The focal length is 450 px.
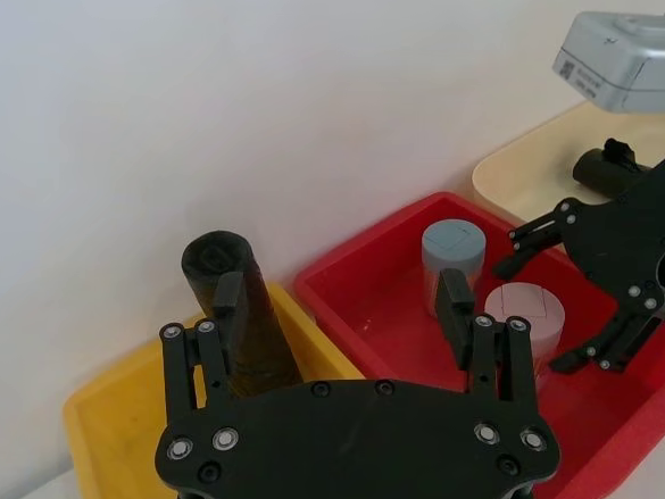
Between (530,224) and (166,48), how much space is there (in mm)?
246

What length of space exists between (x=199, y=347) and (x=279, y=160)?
0.687ft

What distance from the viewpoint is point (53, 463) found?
0.352 m

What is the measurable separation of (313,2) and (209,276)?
18.5cm

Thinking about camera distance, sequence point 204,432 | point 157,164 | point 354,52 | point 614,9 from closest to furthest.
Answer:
1. point 204,432
2. point 157,164
3. point 354,52
4. point 614,9

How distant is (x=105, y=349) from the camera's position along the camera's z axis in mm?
327

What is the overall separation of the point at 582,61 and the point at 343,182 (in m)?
0.223

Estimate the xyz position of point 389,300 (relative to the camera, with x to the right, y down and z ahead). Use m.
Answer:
(0.054, 0.048, 0.427)

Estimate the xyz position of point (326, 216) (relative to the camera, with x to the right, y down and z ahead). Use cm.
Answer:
(-0.5, -2.8, 38.2)

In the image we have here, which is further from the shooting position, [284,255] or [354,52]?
[284,255]

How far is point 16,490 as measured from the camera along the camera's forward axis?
338 millimetres

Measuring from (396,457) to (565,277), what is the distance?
303 mm

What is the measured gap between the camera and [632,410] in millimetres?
320

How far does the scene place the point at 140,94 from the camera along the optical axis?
0.253 m

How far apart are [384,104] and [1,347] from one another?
0.321 metres

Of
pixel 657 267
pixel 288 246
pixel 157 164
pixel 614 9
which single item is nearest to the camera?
pixel 657 267

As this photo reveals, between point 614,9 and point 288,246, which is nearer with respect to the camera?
point 288,246

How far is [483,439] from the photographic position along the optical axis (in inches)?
3.84

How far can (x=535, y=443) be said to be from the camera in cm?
9.7

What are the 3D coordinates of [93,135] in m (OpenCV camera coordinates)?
(-0.136, -0.065, 0.251)

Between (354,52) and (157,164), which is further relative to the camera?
(354,52)

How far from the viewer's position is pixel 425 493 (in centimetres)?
8.8

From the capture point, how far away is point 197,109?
276 millimetres
